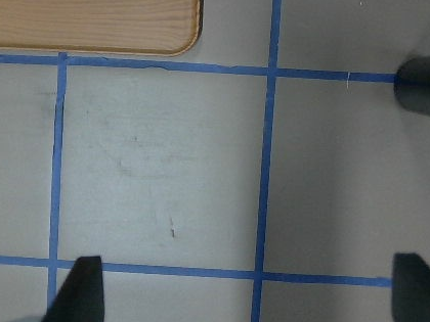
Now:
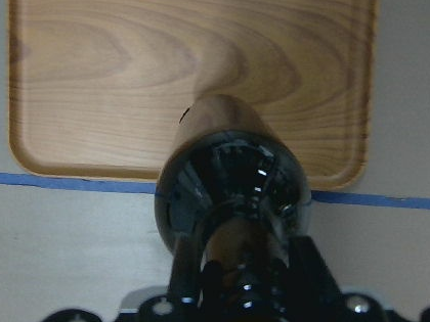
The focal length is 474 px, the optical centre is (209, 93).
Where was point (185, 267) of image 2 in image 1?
on the gripper
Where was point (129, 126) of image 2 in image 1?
[21, 10]
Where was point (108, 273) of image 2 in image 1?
[4, 128]
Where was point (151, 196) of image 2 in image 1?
[37, 66]
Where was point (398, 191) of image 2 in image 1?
[227, 61]
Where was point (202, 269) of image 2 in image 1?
on the gripper
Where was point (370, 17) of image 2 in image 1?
out of view
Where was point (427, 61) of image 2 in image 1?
out of view
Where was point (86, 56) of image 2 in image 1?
out of view
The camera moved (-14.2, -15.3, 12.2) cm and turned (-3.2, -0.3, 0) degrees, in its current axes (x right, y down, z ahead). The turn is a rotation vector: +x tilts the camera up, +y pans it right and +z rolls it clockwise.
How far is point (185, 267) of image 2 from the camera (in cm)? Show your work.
Same point in image 1: it moves with the camera, so can't triangulate
Depth ≈ 13.7 cm
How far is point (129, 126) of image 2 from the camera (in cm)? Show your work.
Same point in image 1: (21, 10)
Lens distortion: small
Corrected for the turn = (21, 10) rotated by (3.2, 0.3, 0) degrees = (22, -17)
Shift in y = -17 − 126 = -143 px
Pixels from centre = -17 − 93 = -110 px
Depth = (focal length × move down − pixels from centre × move ahead) ÷ shift = (474 × (-15.3) − (-110) × 12.2) ÷ (-143) = (-7252.2 − (-1342)) ÷ (-143) = -5910.2 ÷ (-143) = 41.3 cm
